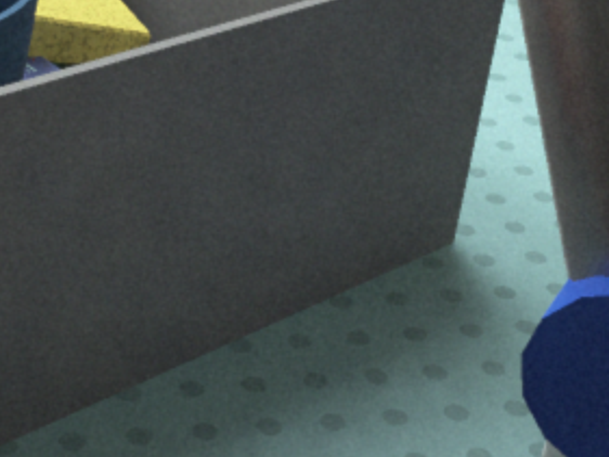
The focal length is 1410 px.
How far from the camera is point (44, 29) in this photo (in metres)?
0.740

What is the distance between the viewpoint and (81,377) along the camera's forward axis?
0.613 m

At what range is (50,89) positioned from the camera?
0.521 m

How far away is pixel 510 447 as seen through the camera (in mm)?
639

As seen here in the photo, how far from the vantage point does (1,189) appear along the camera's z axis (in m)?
0.527

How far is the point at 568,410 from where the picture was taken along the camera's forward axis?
1.462 feet

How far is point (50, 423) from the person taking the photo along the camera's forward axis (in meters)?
0.613

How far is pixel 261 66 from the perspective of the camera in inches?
23.51

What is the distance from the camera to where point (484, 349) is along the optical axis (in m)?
0.697

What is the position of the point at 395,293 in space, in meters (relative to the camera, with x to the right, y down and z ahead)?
(0.046, 0.033, 0.729)
